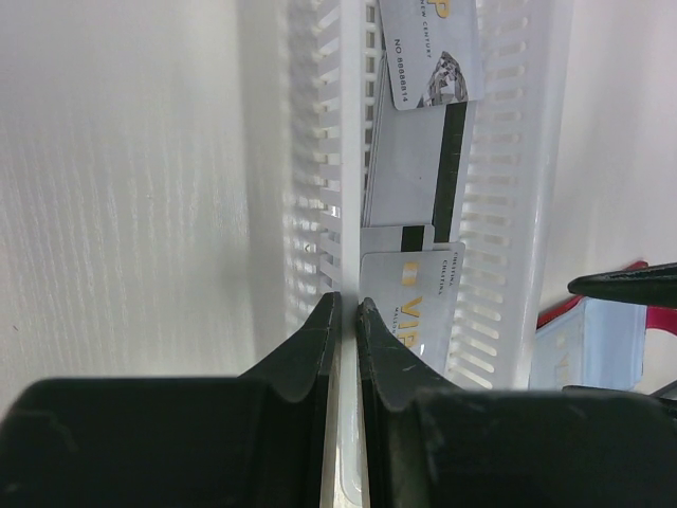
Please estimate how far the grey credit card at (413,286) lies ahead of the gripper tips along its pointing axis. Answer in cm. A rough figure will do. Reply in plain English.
Projected onto the approach axis, the distance from the fingertips to the grey credit card at (413,286) comes to 4 centimeters.

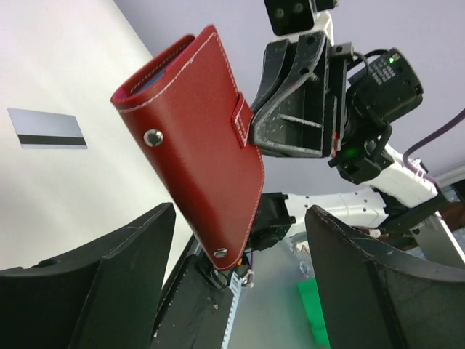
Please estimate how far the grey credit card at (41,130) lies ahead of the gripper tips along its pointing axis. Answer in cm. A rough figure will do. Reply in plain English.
Projected onto the approach axis, the distance from the fingertips to the grey credit card at (41,130) comes to 18 centimeters.

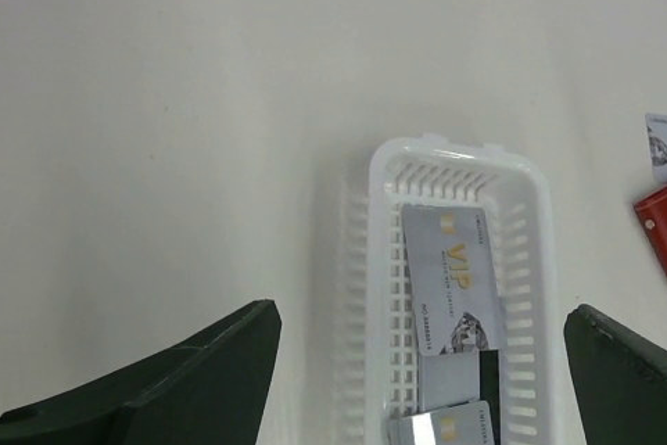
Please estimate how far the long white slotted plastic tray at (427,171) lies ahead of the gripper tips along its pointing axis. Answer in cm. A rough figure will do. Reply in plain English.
Projected onto the approach axis, the distance from the fingertips to the long white slotted plastic tray at (427,171) comes to 15 centimeters.

